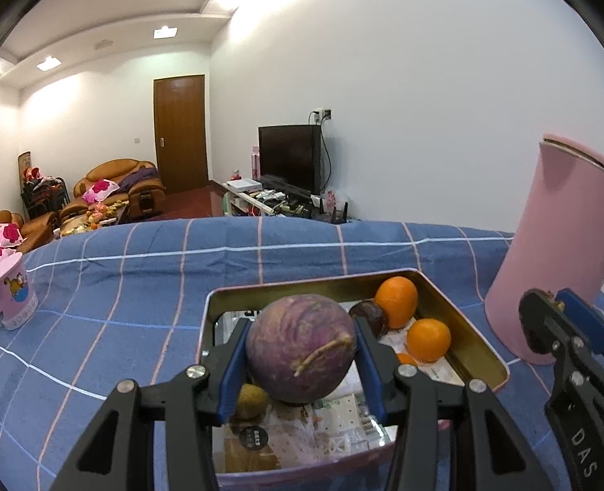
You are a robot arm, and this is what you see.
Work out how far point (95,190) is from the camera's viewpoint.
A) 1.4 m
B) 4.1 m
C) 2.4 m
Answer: C)
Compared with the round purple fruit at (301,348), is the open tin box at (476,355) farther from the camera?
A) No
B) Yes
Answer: B)
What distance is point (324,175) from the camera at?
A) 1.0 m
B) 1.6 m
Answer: B)
